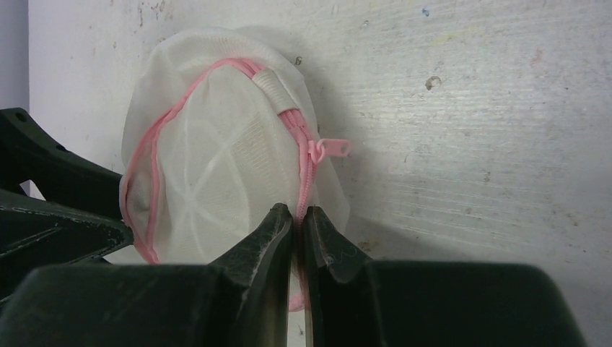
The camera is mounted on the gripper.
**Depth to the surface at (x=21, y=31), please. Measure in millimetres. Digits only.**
565

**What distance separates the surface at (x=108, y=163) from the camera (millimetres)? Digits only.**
346

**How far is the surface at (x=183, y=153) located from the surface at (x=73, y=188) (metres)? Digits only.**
0.103

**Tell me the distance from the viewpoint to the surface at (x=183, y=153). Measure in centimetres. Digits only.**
18.6

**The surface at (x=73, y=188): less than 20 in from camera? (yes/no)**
yes

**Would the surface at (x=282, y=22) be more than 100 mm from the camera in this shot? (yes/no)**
yes

